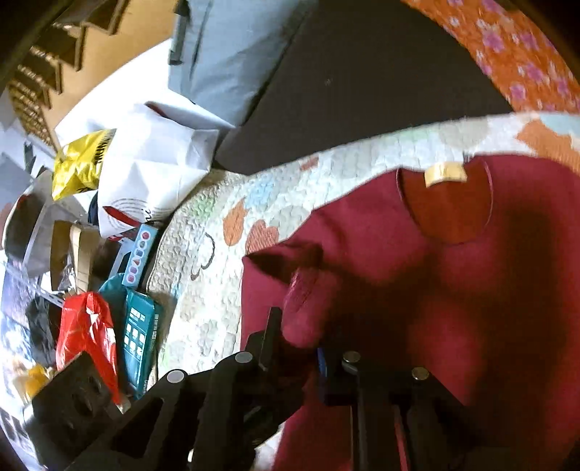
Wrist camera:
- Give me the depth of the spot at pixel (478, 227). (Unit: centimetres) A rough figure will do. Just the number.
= 15
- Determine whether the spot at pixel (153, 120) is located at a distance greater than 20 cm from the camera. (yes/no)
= Yes.
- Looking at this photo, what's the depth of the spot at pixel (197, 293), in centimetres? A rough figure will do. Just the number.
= 46
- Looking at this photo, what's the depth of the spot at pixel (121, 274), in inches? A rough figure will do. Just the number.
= 23
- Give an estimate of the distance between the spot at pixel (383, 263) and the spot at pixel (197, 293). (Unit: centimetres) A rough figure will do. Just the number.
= 40
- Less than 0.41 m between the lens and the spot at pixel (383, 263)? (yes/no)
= Yes.
